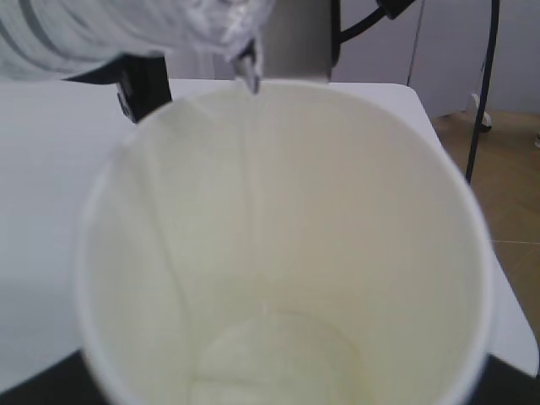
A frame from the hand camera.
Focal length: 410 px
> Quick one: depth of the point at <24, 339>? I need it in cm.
23.2 cm
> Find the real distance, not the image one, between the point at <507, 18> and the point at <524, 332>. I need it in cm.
170.4 cm
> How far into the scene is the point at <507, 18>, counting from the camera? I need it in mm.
1575 mm
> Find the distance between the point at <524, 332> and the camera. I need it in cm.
22.8 cm
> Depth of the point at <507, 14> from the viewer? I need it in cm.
156.8 cm
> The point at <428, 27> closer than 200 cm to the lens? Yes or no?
yes
